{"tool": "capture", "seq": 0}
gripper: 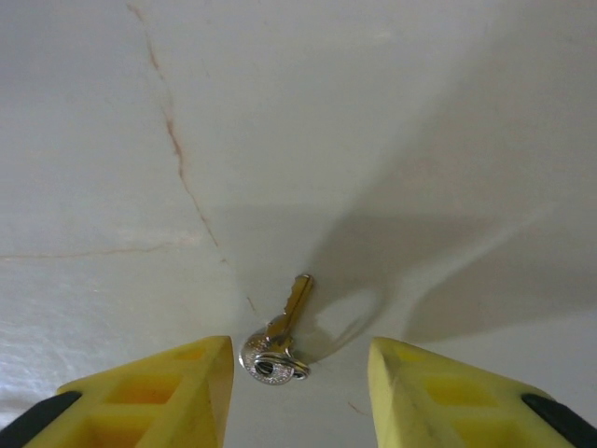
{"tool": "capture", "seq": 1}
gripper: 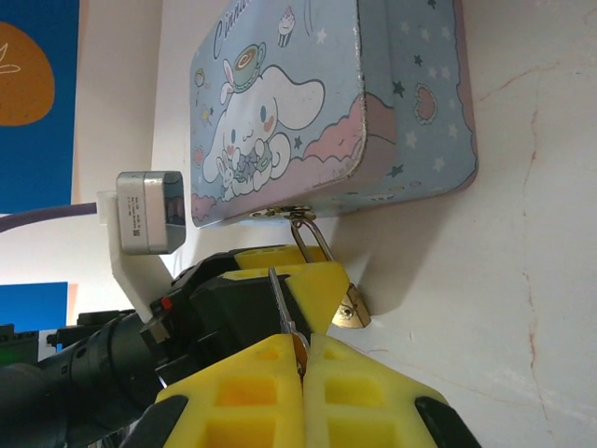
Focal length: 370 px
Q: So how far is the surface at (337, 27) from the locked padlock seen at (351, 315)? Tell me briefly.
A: About 149 mm, straight-line.
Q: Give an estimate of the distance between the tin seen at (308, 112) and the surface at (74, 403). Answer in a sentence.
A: It comes to 190 mm.
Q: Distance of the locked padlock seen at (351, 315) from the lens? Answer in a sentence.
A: It's 213 mm away.
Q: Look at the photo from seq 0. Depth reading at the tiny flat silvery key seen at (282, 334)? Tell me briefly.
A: Roughly 96 mm from the viewpoint.
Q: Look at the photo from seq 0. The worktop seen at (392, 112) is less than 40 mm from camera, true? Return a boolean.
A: false
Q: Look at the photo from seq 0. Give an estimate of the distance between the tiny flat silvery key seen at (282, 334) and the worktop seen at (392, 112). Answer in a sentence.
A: The distance is about 61 mm.
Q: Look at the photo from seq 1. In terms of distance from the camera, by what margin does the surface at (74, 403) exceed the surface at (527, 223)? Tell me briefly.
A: Roughly 44 mm.
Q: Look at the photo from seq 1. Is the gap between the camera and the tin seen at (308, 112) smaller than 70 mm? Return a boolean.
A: false
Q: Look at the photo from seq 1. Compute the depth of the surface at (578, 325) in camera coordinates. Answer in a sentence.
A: The camera is 131 mm from the surface at (578, 325).
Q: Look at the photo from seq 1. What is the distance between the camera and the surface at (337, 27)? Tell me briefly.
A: 133 mm or so.
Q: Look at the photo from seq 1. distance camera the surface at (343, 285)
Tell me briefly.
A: About 194 mm from the camera.
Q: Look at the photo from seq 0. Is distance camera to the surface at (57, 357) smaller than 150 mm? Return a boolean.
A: true
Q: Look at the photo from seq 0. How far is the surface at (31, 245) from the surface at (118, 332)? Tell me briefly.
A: Straight line: 33 mm.
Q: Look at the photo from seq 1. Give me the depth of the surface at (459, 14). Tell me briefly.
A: Roughly 171 mm.
